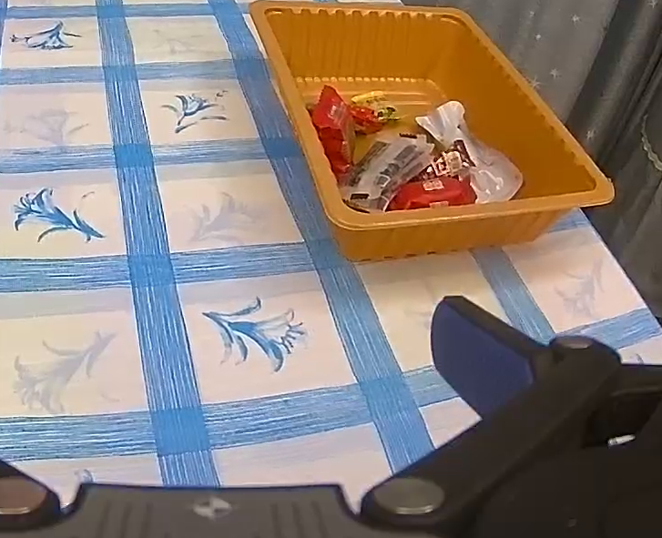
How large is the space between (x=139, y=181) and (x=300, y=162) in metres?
0.12

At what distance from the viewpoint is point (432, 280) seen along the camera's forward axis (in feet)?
1.48

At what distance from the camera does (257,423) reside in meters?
0.36

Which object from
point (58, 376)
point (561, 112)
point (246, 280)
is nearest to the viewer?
point (58, 376)

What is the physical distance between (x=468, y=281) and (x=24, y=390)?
11.32 inches

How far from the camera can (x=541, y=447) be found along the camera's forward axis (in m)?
0.08

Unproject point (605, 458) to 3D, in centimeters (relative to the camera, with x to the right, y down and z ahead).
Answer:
(3.2, 2.2, 7.1)

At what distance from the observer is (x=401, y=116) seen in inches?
22.55

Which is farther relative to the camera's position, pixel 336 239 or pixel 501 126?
pixel 501 126

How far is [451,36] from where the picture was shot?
1.974 feet

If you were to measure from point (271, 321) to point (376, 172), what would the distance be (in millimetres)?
136

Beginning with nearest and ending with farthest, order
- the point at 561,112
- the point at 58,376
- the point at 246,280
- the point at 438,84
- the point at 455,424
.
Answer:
the point at 58,376 < the point at 455,424 < the point at 246,280 < the point at 438,84 < the point at 561,112

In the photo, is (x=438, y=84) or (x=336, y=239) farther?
(x=438, y=84)

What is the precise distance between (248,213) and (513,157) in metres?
0.22

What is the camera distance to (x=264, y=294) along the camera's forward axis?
1.366 feet

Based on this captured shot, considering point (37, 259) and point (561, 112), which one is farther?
point (561, 112)

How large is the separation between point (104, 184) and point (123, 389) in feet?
0.54

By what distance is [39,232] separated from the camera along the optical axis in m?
0.41

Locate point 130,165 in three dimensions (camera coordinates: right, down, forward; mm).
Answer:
(-143, -73, 468)

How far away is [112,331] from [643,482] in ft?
1.13

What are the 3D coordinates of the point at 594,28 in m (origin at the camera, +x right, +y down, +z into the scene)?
(0.549, -0.453, 1.246)

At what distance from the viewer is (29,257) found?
0.39 metres

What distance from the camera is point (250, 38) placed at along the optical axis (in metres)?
0.61
